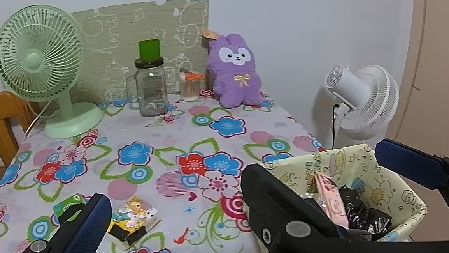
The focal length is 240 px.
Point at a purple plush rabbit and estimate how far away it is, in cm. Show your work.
Pixel: (235, 73)
Opposite edges: (214, 75), (255, 66)
Size in pixels = √((255 − 214)² + (75 − 66)²) = 42 px
True size ≈ 11.6 cm
Depth = focal length × true size / size in pixels = 240 × 11.6 / 42 = 66.3 cm
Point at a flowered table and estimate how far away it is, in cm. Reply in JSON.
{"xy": [161, 138], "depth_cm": 50.9}
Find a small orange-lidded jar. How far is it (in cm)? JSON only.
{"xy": [190, 87], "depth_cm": 64.7}
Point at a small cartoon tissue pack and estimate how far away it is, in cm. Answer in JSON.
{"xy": [134, 218], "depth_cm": 30.0}
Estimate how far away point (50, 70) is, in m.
0.399
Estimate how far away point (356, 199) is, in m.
0.284
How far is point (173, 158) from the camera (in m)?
0.447
